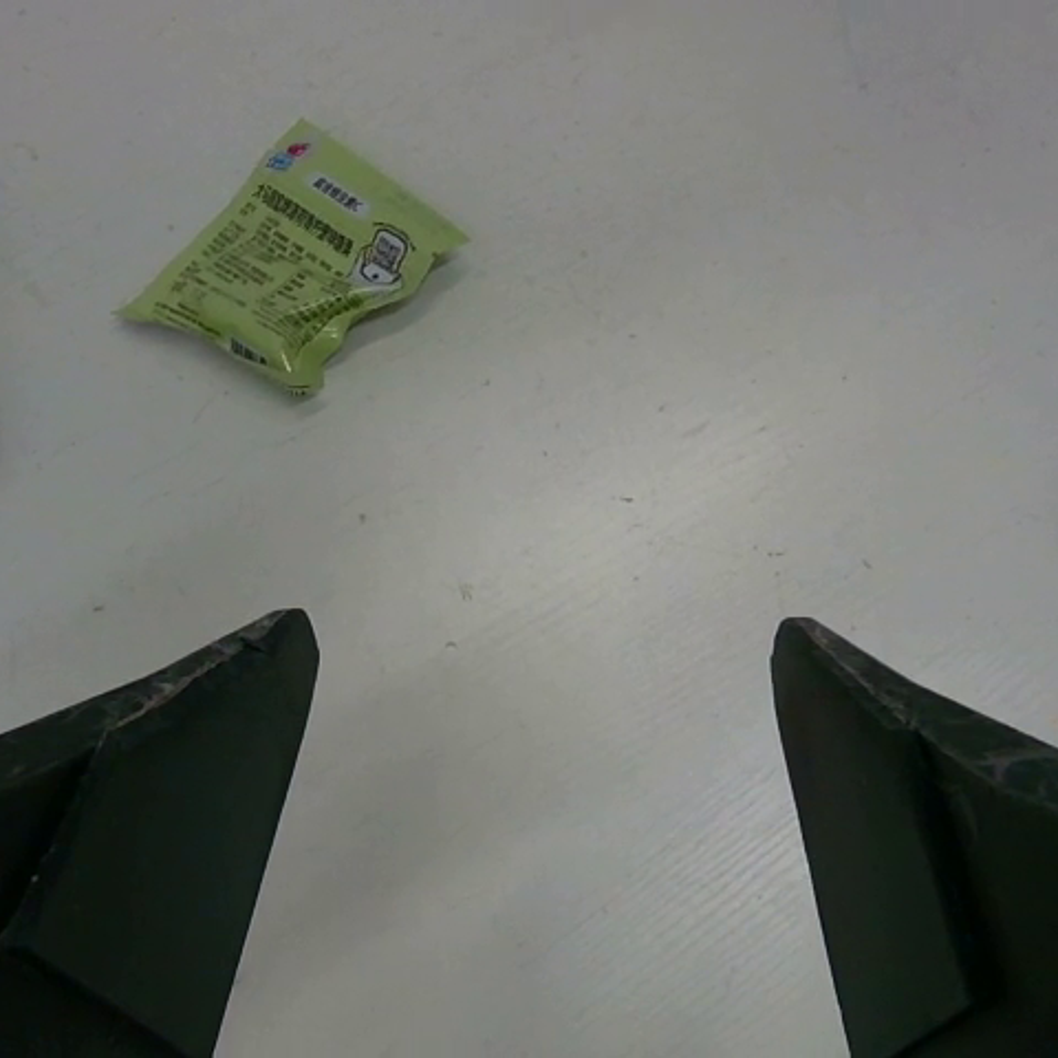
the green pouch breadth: 8.9 cm
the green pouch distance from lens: 32.2 cm
